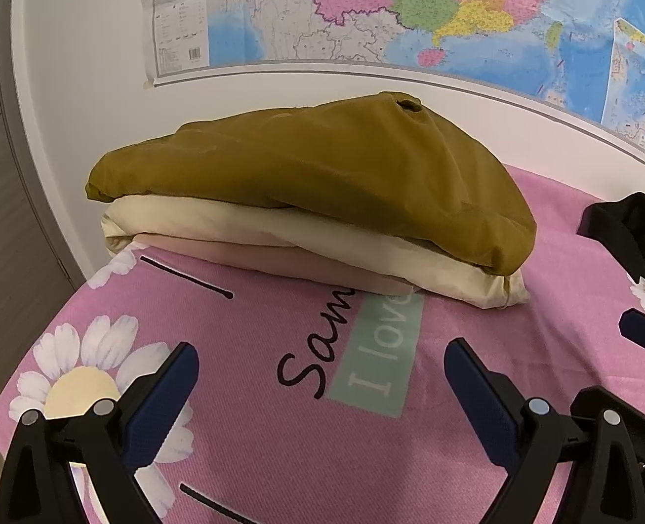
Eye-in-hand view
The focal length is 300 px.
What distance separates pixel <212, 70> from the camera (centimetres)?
42.0
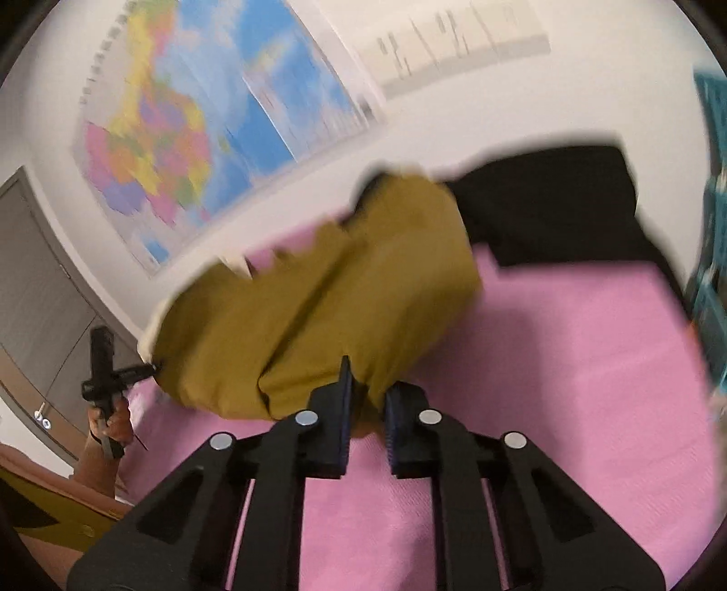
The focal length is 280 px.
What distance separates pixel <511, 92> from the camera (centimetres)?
26.9
